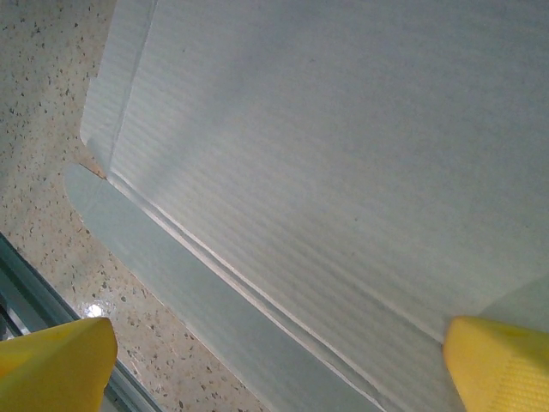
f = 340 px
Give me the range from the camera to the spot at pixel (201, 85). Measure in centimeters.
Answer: around 13.5 centimetres
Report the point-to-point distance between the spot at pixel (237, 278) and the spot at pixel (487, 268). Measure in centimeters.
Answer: around 8.4 centimetres
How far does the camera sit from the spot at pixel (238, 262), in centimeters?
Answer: around 13.0 centimetres
